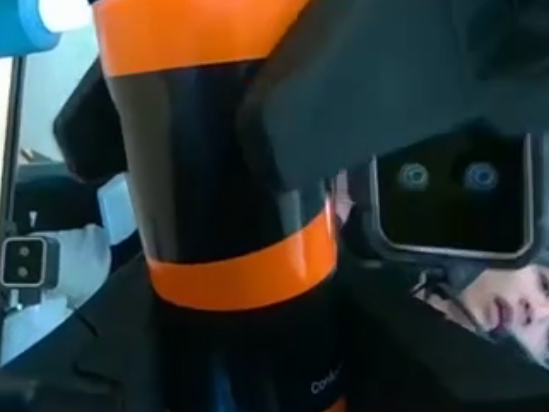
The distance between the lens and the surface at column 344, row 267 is 9.7 cm.
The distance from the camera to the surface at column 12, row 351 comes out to 49.7 cm.
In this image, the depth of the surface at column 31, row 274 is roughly 46.8 cm.
